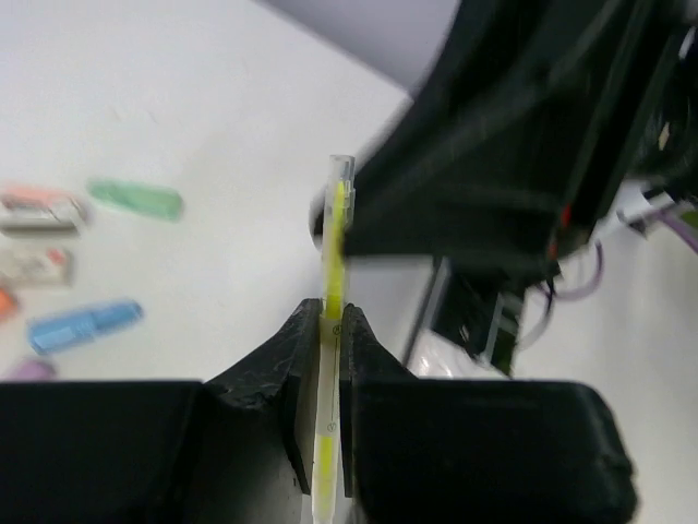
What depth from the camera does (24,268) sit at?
36.1 cm

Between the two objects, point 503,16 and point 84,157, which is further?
point 84,157

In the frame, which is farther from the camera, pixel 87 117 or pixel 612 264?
pixel 612 264

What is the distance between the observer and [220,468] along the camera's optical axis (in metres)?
0.044

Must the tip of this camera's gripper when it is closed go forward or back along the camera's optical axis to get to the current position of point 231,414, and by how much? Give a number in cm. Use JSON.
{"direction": "back", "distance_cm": 10.6}

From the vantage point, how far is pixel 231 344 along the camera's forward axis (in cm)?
41.0

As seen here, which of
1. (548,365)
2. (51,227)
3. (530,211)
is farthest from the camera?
(548,365)

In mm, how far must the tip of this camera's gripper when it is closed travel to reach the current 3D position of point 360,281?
339

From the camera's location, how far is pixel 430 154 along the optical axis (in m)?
0.132

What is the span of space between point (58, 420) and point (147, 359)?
15.27 inches

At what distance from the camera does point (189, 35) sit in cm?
54.7

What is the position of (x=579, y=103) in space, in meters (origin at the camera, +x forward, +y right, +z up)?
(0.137, 0.075, 0.053)

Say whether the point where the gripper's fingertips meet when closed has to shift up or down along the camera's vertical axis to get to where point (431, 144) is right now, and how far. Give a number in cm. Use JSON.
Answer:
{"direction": "up", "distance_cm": 5.4}

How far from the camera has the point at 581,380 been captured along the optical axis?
1.771 ft

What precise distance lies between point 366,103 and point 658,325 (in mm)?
538

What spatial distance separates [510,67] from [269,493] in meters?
0.136

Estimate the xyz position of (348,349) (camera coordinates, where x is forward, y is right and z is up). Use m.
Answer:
(0.099, 0.000, -0.019)

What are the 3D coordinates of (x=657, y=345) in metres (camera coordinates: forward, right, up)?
(0.610, 0.443, -0.114)

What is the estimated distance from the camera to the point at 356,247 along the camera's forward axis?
13.3 cm

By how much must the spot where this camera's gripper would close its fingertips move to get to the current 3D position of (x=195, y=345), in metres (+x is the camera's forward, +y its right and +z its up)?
(0.249, -0.137, -0.057)

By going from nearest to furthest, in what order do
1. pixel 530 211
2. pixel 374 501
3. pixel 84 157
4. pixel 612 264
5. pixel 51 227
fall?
pixel 374 501
pixel 530 211
pixel 51 227
pixel 84 157
pixel 612 264

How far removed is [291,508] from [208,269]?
14.82 inches

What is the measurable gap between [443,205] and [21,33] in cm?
56.0

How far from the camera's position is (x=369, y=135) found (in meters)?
0.583

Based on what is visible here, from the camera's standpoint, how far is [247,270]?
44.6cm

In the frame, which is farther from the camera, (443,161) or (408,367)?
(408,367)

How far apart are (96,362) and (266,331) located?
0.491 feet
